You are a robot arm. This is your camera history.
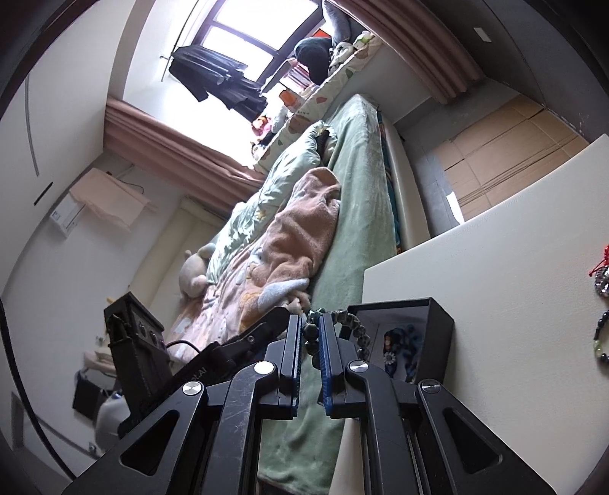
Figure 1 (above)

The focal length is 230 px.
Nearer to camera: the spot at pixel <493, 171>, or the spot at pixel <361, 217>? the spot at pixel <361, 217>
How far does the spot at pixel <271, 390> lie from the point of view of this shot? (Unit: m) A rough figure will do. about 0.07 m
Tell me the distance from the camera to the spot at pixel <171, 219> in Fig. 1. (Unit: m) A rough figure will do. about 2.16 m
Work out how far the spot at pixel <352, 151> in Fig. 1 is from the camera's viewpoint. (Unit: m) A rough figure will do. about 0.67 m
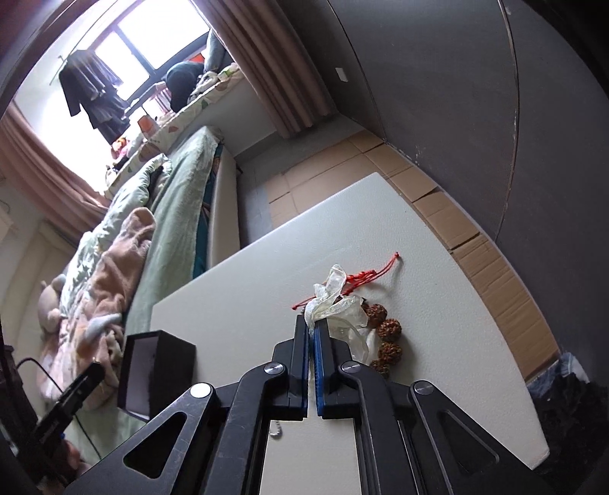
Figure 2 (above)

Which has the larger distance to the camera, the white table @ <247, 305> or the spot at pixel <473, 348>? the white table @ <247, 305>
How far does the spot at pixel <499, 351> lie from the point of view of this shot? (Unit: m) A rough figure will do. about 0.12 m
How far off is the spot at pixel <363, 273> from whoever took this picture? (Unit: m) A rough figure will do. about 0.21 m
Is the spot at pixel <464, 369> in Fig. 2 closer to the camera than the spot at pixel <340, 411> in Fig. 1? no
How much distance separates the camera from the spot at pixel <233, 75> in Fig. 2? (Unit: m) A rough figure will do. about 1.10 m
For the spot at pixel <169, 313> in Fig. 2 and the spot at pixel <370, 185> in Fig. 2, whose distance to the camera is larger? the spot at pixel <169, 313> in Fig. 2
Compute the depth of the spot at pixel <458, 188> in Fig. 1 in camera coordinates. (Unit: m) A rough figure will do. about 0.80 m
